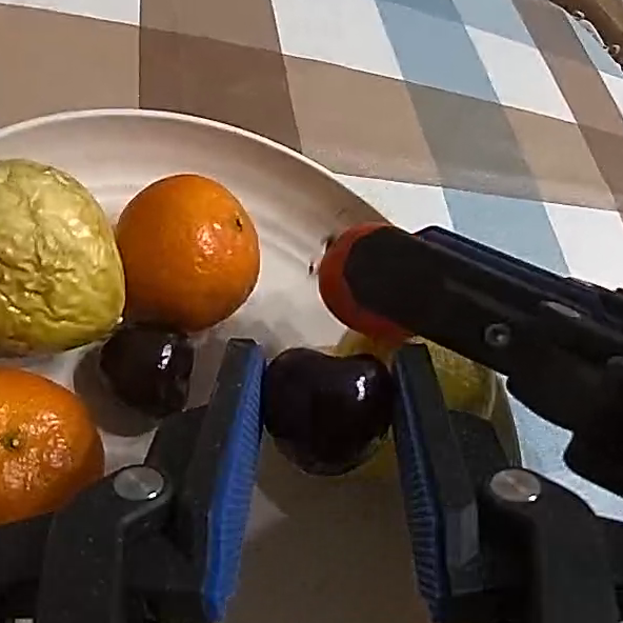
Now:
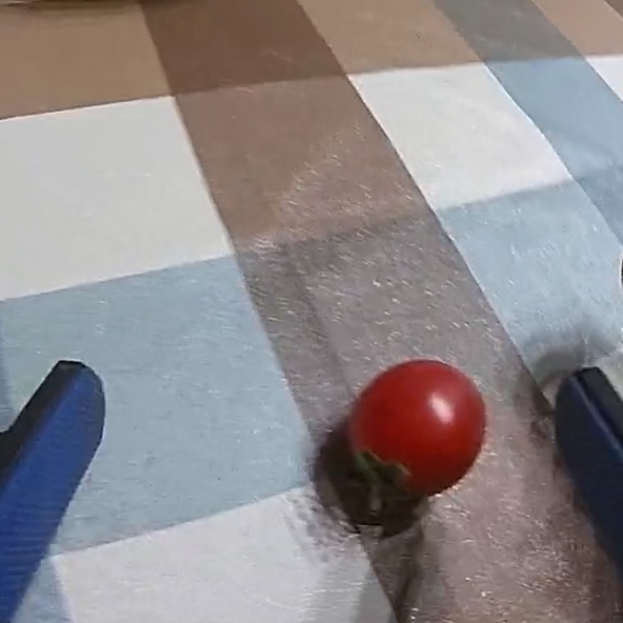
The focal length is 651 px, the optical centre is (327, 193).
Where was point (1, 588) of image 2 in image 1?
on the gripper
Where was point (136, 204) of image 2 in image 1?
out of view
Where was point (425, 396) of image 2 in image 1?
out of view
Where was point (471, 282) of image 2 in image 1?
out of view
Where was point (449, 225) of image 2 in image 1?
out of view
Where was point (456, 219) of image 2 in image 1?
out of view
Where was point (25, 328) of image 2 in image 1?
out of view
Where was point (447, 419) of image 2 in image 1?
out of view
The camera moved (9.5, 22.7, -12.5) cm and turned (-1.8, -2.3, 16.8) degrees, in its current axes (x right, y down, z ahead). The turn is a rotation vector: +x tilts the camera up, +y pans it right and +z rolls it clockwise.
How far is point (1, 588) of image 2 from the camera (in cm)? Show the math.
Same point in image 1: it moves with the camera, so can't triangulate
Estimated depth ≈ 6.3 cm
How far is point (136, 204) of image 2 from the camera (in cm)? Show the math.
Same point in image 1: out of view, so can't triangulate
Estimated depth ≈ 17.7 cm
